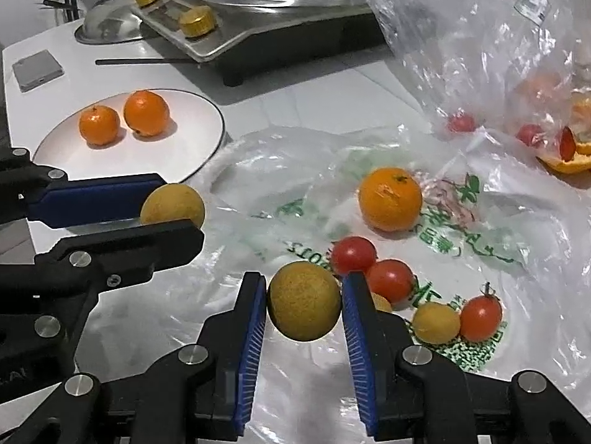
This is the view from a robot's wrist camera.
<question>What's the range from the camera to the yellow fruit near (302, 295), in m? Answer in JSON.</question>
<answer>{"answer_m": 0.115}</answer>
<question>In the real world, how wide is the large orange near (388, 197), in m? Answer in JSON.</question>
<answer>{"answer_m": 0.044}</answer>
